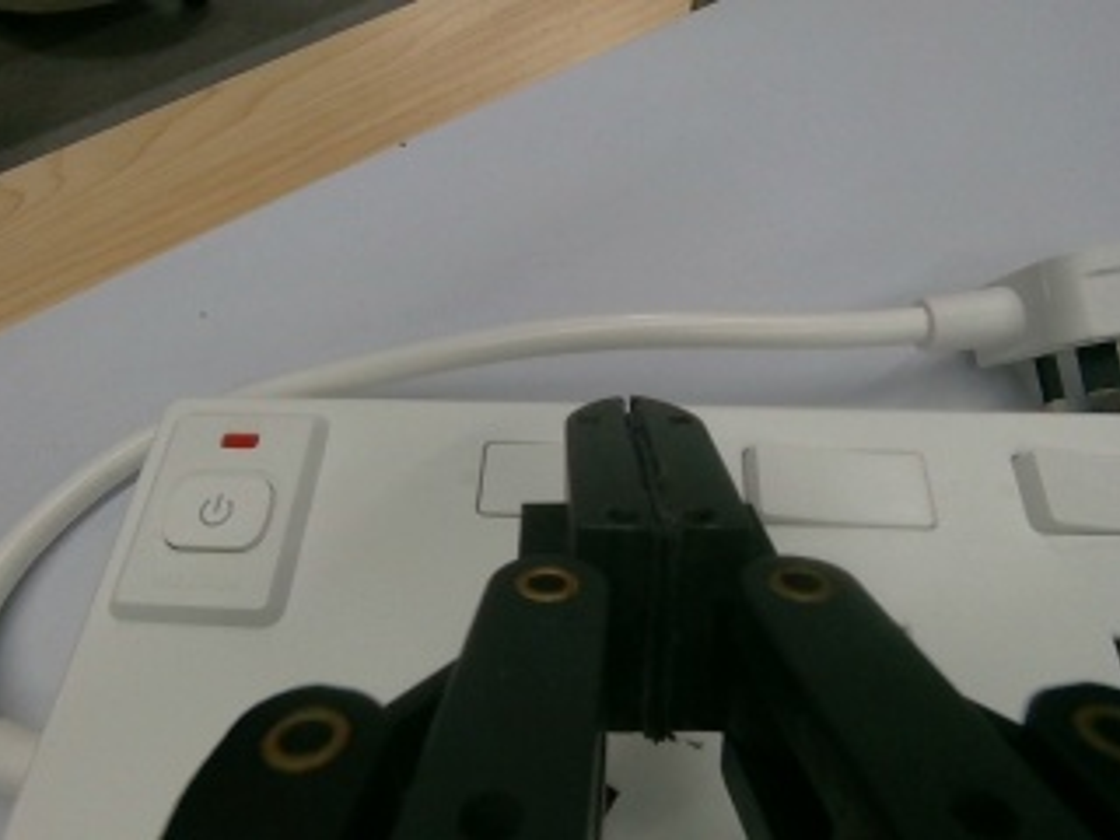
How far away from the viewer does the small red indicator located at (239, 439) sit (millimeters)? 134 mm
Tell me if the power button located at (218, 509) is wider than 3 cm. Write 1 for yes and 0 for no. 0
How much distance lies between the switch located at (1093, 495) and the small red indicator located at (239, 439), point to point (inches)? 5.6 in
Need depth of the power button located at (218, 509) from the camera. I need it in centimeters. 12.7 cm
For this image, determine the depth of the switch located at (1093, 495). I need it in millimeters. 119 mm
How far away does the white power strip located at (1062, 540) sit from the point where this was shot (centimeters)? 11.7 cm
